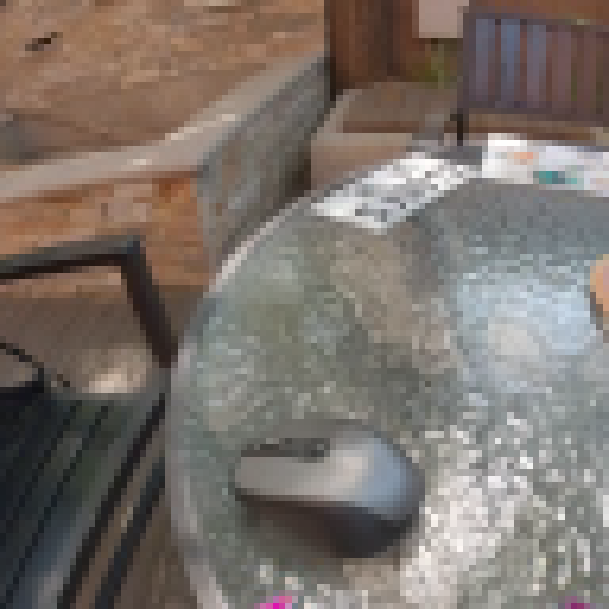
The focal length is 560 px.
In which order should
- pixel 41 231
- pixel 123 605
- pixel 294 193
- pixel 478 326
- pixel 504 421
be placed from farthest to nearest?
pixel 294 193, pixel 41 231, pixel 123 605, pixel 478 326, pixel 504 421

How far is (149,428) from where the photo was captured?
0.737 meters

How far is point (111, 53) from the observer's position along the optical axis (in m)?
3.294

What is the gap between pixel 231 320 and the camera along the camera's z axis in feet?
1.292

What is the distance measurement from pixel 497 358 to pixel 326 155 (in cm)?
204.0

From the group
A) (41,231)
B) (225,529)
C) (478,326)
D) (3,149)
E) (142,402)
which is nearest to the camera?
(225,529)

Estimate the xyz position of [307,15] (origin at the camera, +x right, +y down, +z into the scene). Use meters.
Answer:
(-0.071, -1.711, 2.961)

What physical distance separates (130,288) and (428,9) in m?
2.831

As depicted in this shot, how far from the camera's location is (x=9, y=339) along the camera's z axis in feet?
5.981

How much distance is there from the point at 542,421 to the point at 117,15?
3.777 m

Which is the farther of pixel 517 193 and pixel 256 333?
pixel 517 193

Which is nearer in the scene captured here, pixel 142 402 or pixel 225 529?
pixel 225 529

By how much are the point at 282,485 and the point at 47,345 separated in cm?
172.6

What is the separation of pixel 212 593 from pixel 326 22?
3.266 meters

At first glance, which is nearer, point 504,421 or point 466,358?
point 504,421

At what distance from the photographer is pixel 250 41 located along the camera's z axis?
310.7 cm

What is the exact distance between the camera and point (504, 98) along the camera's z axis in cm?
119.4

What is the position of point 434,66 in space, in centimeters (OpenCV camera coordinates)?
(70.4, -147.3, 310.0)

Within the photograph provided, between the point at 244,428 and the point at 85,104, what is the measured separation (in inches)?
152.70

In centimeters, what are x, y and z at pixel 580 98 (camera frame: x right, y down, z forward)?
(61.5, -52.0, 114.1)

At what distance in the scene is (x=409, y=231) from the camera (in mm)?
473

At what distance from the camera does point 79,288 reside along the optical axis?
195.8cm

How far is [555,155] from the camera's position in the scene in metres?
0.614
